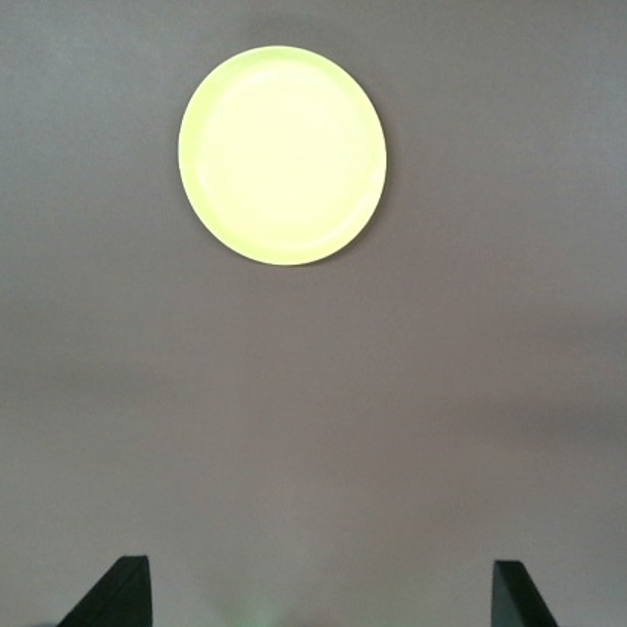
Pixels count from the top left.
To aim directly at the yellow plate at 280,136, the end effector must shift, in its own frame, up.
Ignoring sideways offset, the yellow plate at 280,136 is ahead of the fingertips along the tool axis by 38.5 centimeters.
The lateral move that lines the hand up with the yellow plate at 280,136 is 6.2 centimeters to the left.
